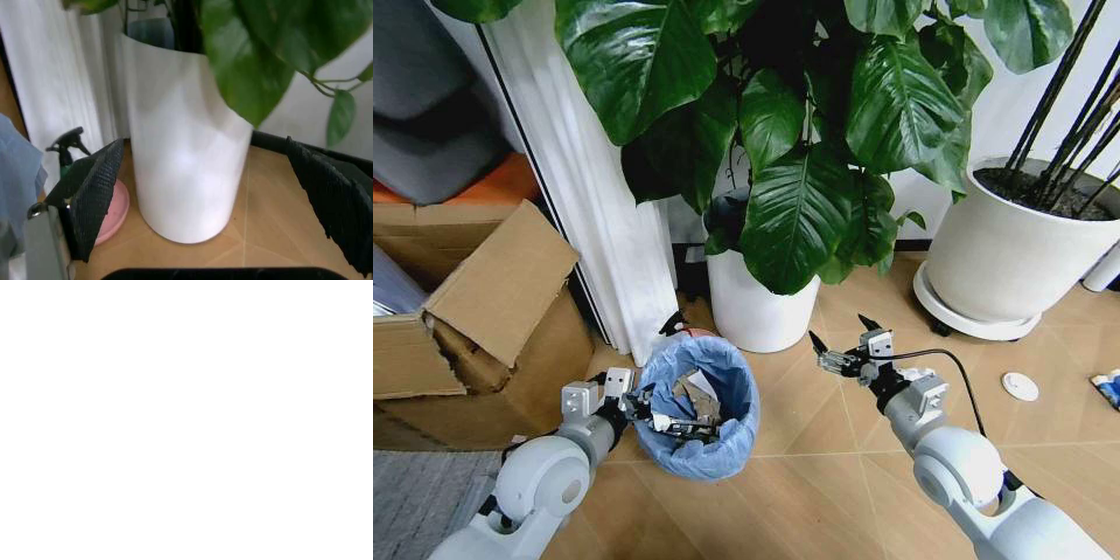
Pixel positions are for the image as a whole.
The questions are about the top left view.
The distance of the tall white plant pot seen at <181, 145> from the surface at <358, 60> is about 74.3 centimeters.
Of the surface at <195, 242> and the tall white plant pot seen at <181, 145>, the camera is closer to the tall white plant pot seen at <181, 145>.
The straight-line distance between the surface at <59, 156> and the surface at <105, 36> is 29.6 centimeters.
From the lens, the surface at <105, 36> is about 57.1 centimeters away.
The camera's distance to the surface at <180, 244> comes out to 55.6 centimeters.
Judging by eye, the surface at <358, 60> is 67.8 centimeters from the camera.
The z-distance from the camera to the surface at <59, 156> is 48.0 centimeters.
